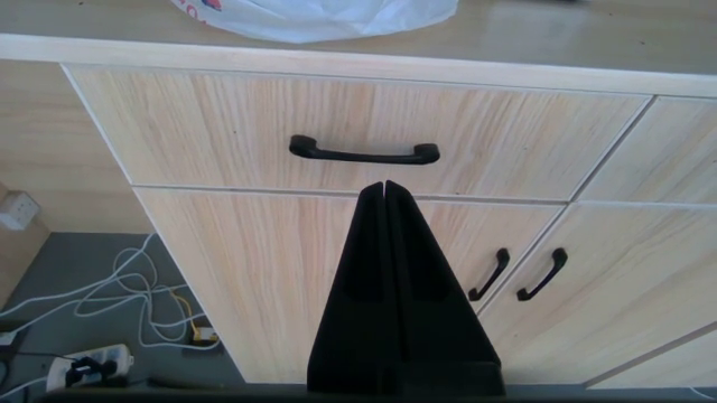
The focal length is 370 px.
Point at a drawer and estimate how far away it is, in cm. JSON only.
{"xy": [199, 127], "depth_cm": 26.7}
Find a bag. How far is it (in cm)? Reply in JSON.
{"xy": [297, 21], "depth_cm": 23.0}
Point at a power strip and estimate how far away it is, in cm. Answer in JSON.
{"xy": [115, 353], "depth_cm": 97.8}
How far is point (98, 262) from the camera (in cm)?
114.3
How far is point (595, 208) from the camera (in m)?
0.355
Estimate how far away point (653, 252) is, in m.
0.433
